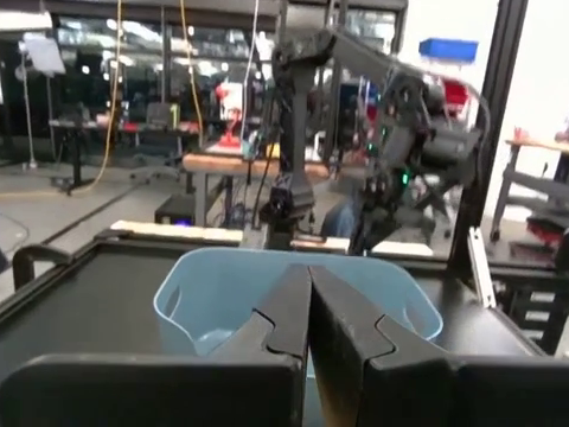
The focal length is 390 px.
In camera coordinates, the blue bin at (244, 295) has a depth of 0.56 m.
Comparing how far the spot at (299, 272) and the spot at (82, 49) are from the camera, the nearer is the spot at (299, 272).
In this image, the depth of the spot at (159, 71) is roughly 4.25 m.
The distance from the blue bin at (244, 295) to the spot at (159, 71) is 4.28 m.
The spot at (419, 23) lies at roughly 4.04 m from the camera.
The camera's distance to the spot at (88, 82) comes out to 4.25 m.
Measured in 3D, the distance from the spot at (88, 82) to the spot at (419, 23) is 3.66 m.
